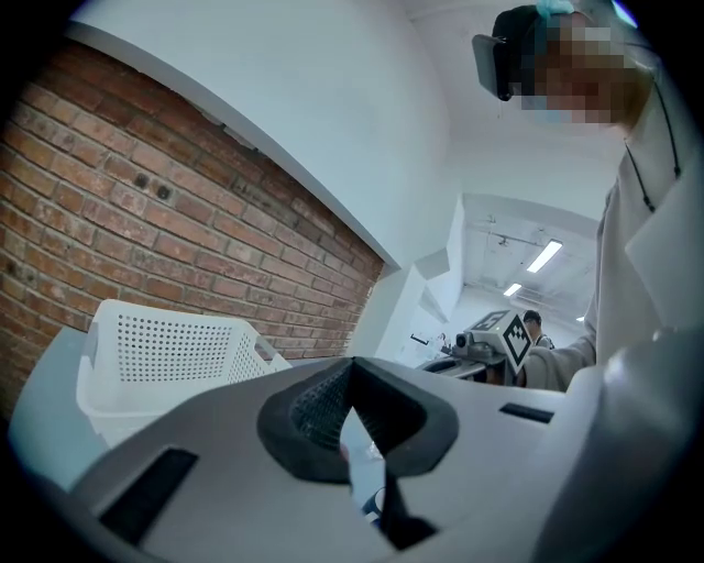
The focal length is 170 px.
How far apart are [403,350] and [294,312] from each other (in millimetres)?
1519

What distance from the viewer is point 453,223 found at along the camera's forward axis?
0.91 m

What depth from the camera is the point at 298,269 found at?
2.071 ft

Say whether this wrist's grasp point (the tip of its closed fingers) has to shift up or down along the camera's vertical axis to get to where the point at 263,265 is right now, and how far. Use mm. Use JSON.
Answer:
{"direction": "up", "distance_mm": 98}

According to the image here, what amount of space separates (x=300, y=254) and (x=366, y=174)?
0.40 meters

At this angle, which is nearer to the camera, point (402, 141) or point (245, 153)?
point (245, 153)

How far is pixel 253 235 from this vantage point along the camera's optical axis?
1.542 feet

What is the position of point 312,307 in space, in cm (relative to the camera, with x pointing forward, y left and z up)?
(73.8, 17.5, -13.0)

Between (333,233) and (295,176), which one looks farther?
(333,233)

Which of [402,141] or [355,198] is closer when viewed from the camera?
[355,198]

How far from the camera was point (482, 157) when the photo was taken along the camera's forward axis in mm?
965

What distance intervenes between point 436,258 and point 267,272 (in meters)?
0.94

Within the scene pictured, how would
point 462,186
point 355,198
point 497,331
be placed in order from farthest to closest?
point 462,186 > point 355,198 > point 497,331

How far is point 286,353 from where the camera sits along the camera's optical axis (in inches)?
27.13

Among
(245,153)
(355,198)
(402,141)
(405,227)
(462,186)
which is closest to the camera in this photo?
(245,153)

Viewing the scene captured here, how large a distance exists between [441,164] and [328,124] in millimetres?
1201

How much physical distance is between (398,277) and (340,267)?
405 millimetres

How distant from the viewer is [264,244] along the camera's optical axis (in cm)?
50.5

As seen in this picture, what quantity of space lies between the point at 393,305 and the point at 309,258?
0.58m

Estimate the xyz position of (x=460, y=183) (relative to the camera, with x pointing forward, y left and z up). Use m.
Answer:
(1.032, -0.833, 0.735)

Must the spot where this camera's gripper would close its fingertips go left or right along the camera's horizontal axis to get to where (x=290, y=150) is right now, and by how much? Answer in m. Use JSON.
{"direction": "left", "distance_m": 0.161}

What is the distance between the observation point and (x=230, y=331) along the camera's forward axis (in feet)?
1.27

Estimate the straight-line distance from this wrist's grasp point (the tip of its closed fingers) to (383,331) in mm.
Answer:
900

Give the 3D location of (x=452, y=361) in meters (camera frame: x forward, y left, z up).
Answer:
(0.215, -0.154, -0.126)

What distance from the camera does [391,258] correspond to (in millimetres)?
900

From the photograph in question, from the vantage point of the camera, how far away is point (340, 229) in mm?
730

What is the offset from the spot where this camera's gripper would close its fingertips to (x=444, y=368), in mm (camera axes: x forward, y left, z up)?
(98, -130, -80)
